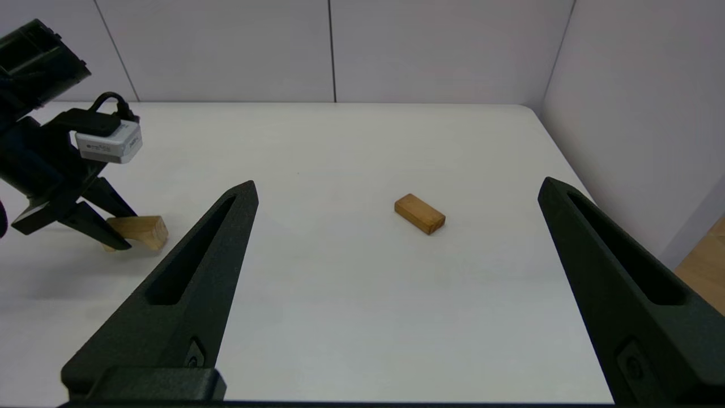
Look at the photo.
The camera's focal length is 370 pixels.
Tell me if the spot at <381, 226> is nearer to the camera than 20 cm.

No.

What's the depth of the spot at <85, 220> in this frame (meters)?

0.339 m.

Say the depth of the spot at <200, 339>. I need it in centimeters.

8.0 cm.

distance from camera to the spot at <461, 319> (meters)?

0.339 m.

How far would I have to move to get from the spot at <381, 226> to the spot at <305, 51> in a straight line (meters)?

0.379 m.

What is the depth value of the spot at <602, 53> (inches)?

19.6 in.

